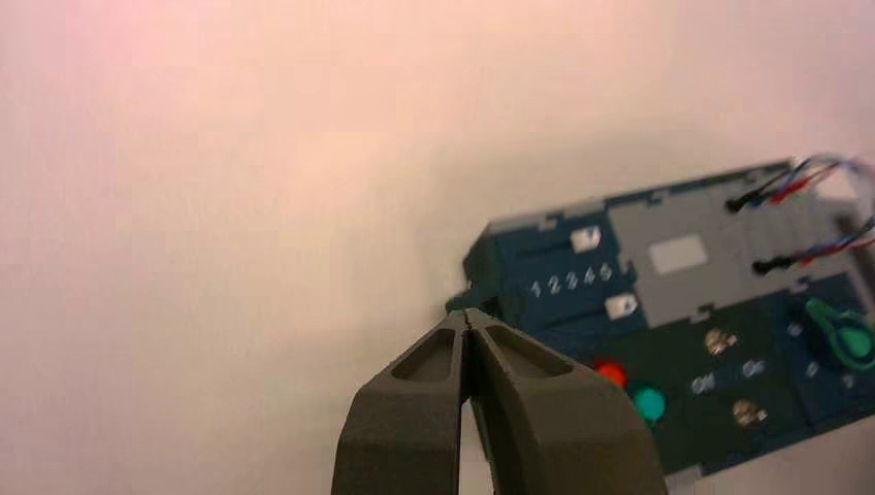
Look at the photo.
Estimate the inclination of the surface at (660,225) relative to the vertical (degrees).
89 deg.
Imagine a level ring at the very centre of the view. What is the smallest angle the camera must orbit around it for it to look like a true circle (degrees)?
18 deg.
